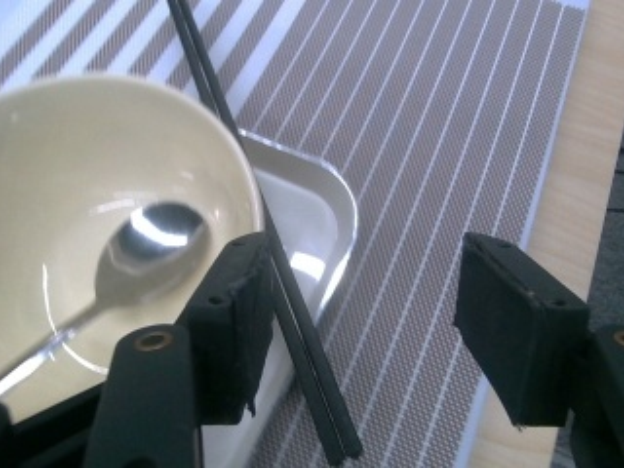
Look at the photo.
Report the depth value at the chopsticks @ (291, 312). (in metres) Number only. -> 0.17
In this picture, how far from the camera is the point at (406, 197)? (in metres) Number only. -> 0.20
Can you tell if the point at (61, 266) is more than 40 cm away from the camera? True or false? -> False
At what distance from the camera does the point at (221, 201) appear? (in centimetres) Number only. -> 17
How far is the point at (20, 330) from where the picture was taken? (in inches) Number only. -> 6
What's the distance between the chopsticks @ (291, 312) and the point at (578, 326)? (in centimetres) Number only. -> 11
